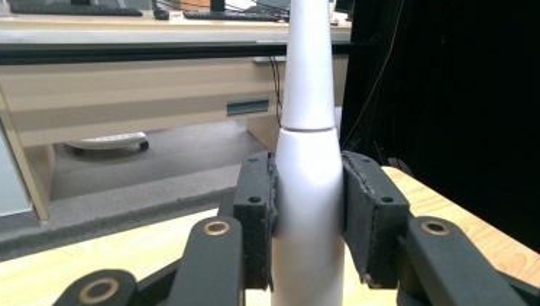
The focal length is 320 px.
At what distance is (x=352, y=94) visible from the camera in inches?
53.10

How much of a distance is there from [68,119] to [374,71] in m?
1.171

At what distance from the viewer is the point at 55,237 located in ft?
3.694

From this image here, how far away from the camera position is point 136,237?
0.373 metres

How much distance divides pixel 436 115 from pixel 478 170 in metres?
0.269

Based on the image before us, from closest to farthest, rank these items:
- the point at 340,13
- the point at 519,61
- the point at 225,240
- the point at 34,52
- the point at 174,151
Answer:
the point at 225,240
the point at 34,52
the point at 519,61
the point at 174,151
the point at 340,13

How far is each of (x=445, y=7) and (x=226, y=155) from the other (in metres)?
1.204

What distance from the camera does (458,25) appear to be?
1155mm

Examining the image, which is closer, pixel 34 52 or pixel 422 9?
pixel 34 52

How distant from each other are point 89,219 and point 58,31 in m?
0.682

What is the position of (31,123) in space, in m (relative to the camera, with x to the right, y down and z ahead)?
(-0.813, -0.098, 1.075)

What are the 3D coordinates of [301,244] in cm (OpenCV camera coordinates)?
(1.0, 2.8, 9.7)

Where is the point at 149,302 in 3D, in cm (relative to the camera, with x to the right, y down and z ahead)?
(-2.5, 3.1, 6.4)

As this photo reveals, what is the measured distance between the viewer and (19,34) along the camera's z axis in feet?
2.997

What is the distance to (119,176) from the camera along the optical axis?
4.921ft

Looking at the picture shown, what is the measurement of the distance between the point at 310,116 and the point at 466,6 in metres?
1.336

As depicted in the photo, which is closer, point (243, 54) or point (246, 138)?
point (243, 54)

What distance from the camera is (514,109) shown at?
1.014 meters

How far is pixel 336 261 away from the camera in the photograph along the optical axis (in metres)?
0.104

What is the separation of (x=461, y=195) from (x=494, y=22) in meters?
0.630

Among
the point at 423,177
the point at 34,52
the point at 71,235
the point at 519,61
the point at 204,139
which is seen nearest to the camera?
the point at 34,52

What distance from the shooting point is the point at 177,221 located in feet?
1.325

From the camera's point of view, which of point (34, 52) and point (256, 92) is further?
point (256, 92)
